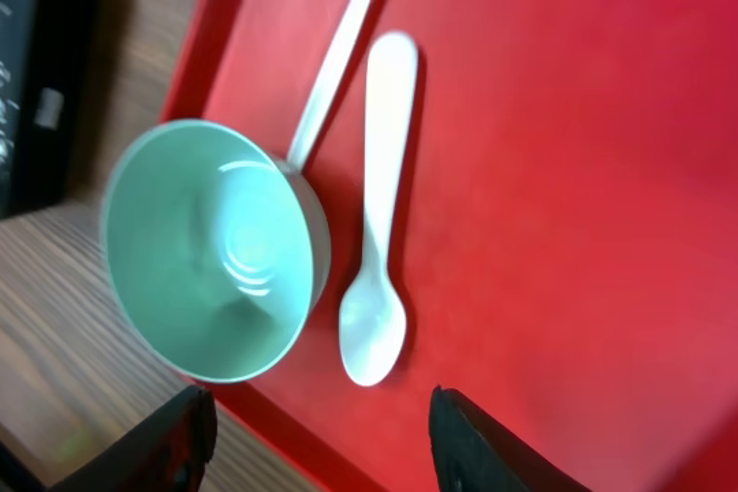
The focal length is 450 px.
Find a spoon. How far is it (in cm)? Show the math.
Position in the image: (371, 312)
Edge pixels: (367, 386), (399, 32)
Size in pixels = √((399 − 367)² + (386 − 32)²) = 355 px
Real size ≈ 16.5 cm
Depth = focal length × real size ÷ size in pixels = 450 × 16.5 ÷ 355 = 20.9 cm
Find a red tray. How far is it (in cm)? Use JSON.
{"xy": [577, 258], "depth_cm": 18.3}
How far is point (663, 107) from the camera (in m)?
0.164
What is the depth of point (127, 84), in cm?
27.0
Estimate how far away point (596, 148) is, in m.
0.175
